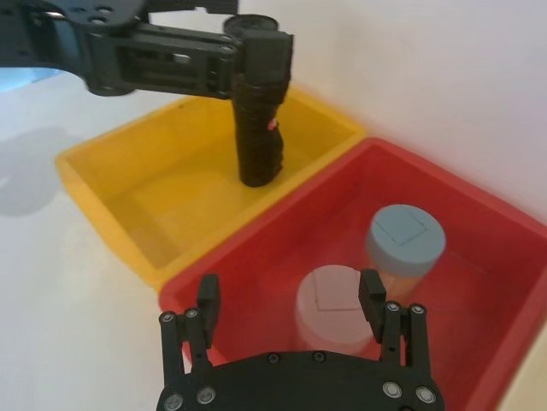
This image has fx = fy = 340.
### How far from the spot at (496, 161) is the garbage bag near (260, 128)? I need it in cm. Number only.
23.6

### What distance is the garbage bag near (260, 128) from the camera at? I need it in cm. Number only.
35.4

### Please tell me the depth of the spot at (94, 264) as seen from the camera. I need it in cm. Number only.
36.1

### Calculate the distance from the spot at (85, 285) to the spot at (452, 54). I need it in cm. Number only.
42.5

### Work out how far the spot at (94, 264) is from the spot at (527, 215). I need it in cm. Number only.
43.2

### Give me the depth of the spot at (85, 285). I need it in cm. Number only.
34.6

### Kindly provide the distance between the spot at (102, 346) and the spot at (15, 339). I need it in cm. Number only.
9.3

